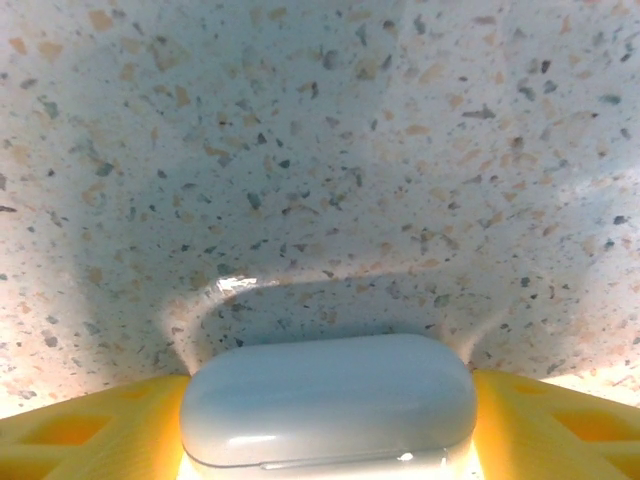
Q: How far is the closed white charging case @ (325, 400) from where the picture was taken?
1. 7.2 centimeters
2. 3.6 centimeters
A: 1. 7.2 centimeters
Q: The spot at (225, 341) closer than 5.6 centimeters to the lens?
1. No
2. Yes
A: 1. No
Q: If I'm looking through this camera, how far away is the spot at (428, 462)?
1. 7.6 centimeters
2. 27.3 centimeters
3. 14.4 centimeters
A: 1. 7.6 centimeters
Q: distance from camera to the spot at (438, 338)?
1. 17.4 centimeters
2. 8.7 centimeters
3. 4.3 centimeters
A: 2. 8.7 centimeters
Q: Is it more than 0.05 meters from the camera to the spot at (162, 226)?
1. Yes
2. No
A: 1. Yes
